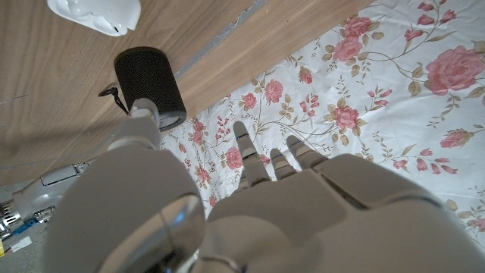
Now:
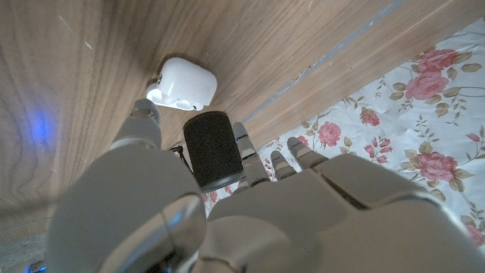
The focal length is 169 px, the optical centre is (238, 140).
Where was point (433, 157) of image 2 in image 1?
[345, 110]
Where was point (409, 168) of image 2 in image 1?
[329, 120]
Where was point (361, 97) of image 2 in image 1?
[300, 57]
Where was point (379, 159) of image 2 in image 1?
[309, 113]
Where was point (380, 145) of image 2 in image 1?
[311, 101]
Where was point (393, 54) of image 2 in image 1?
[324, 14]
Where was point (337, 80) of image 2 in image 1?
[277, 33]
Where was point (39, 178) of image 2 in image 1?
out of view
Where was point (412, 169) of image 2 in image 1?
[331, 120]
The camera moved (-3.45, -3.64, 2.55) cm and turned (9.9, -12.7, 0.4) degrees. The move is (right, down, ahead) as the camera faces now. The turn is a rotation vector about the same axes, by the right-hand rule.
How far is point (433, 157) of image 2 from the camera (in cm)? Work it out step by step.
In image 1: (345, 110)
Lens distortion: small
Without the rotation = (345, 110) rotated by (-9.9, 12.7, -0.4) degrees = (404, 136)
Disparity in x = 404 - 433 = -29 px
Pixels from centre = 404 - 238 = 166 px
Depth = (focal length * move right - pixels from centre * move ahead) / disparity = (169 * (-3.45) - 166 * 2.55) / (-29) = (-583.05 - 423.3) / (-29) = -1006.35 / (-29) = 34.7 cm
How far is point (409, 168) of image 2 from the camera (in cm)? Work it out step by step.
In image 1: (329, 120)
Lens distortion: small
Without the rotation = (329, 120) rotated by (-9.9, 12.7, -0.4) degrees = (384, 148)
Disparity in x = 384 - 409 = -25 px
Pixels from centre = 384 - 238 = 146 px
Depth = (focal length * move right - pixels from centre * move ahead) / disparity = (169 * (-3.45) - 146 * 2.55) / (-25) = (-583.05 - 372.3) / (-25) = -955.35 / (-25) = 38.2 cm
